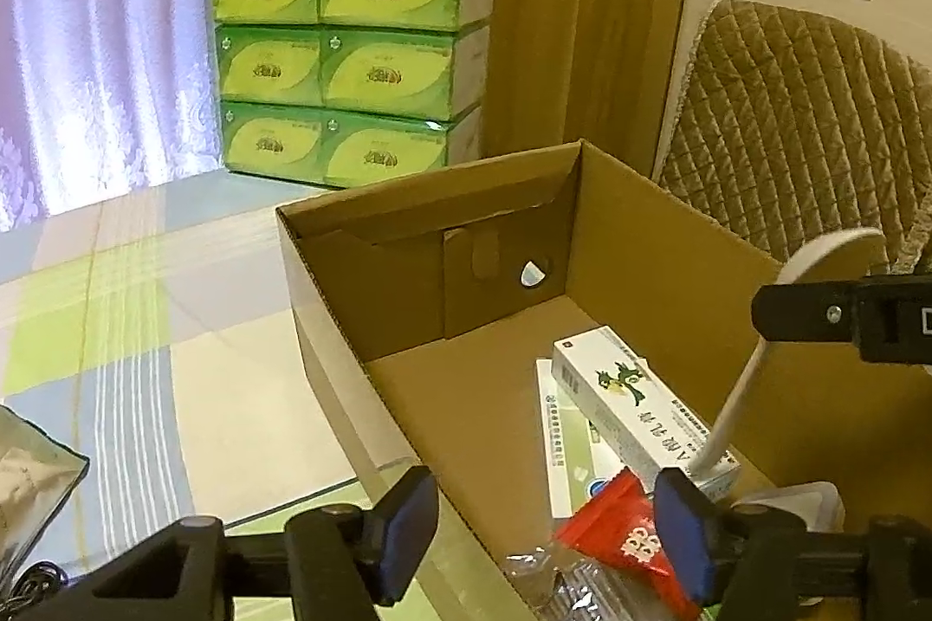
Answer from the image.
[request] Suppose a robot drags the white medicine carton at column 633, row 404 a little to the right. Relative to the image, is that toward the centre or away from the centre?
[reply] away from the centre
[request] Does hugging the right side of the frame give less or more clearance from the white medicine carton at column 633, row 404 than hugging the left side?
[reply] less
